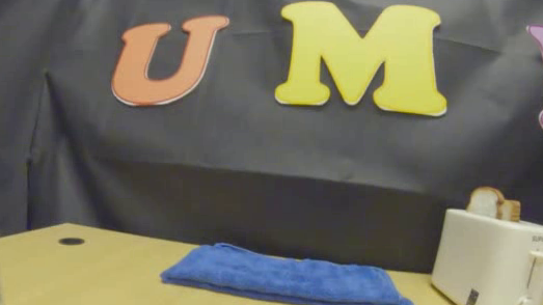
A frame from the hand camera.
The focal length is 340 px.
Find the distance between the point at (428,90) and the point at (140,183). Give it in cm. Leave out the unit.
69.5
How far does the point at (171,85) lie from the point of view of this shot? Give it in cm. Leave out the unit.
82.0
farther from camera: the point at (497,231) than the point at (428,90)? Reply YES or NO.
NO
Given 180 cm, is the point at (200,195) nearer the camera than that? Reply YES or NO.
YES
What depth would a depth sensor at the camera report for the point at (71,27)? Give it in cm. Leave out the unit.
95.9
